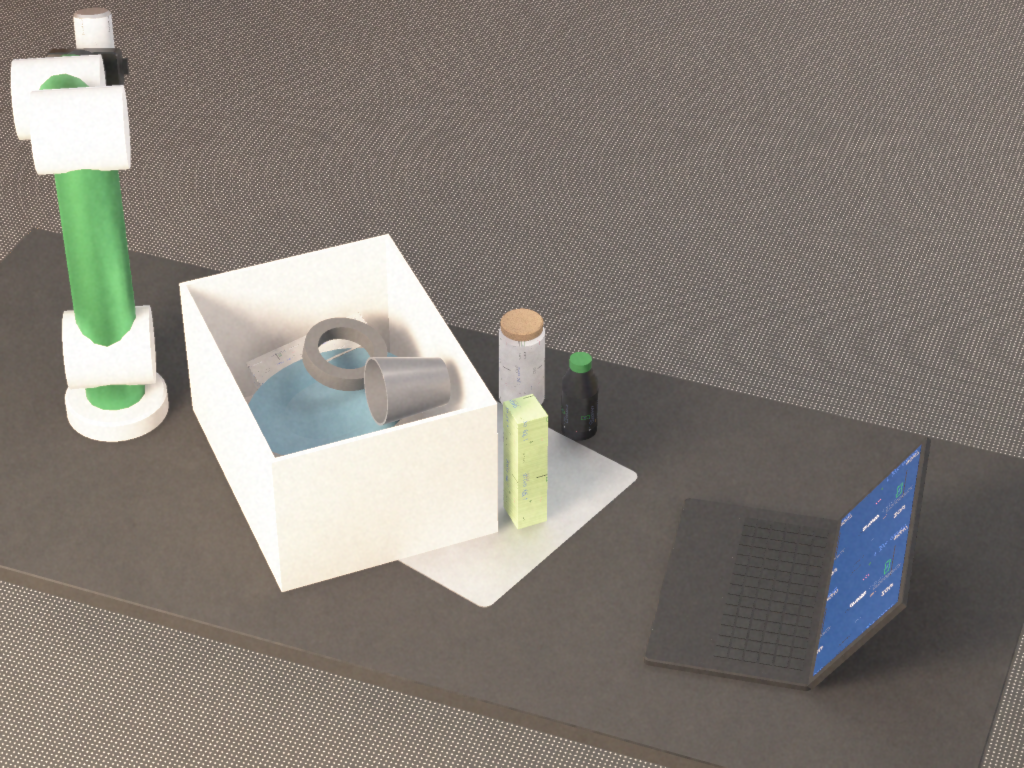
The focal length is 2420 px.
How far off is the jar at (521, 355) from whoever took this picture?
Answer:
About 3.33 m.
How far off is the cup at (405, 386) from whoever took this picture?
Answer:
About 3.10 m.
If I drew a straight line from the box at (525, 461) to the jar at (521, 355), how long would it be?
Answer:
About 0.23 m.
